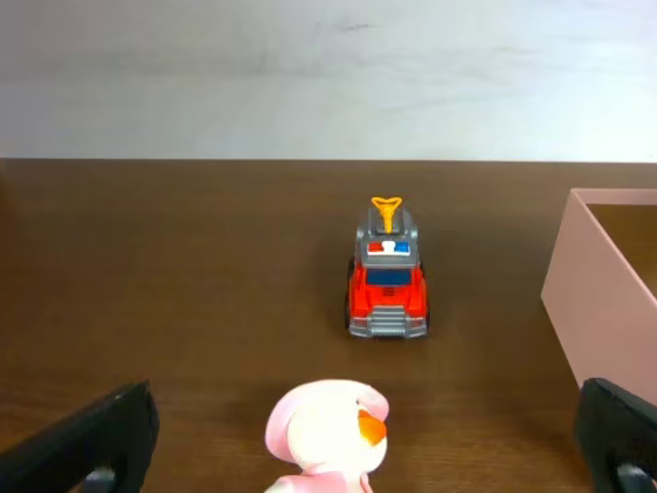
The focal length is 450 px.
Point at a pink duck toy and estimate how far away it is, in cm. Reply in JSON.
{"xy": [327, 429], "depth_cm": 22.9}
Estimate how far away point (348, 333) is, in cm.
34.8
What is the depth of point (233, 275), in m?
0.411
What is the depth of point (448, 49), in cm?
54.9
